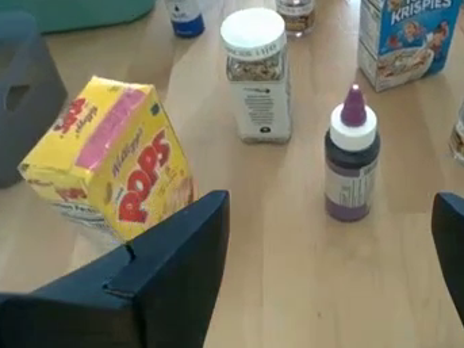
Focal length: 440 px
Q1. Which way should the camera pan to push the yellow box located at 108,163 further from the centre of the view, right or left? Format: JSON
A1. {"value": "right"}

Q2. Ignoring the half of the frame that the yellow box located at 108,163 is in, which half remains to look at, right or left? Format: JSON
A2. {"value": "right"}

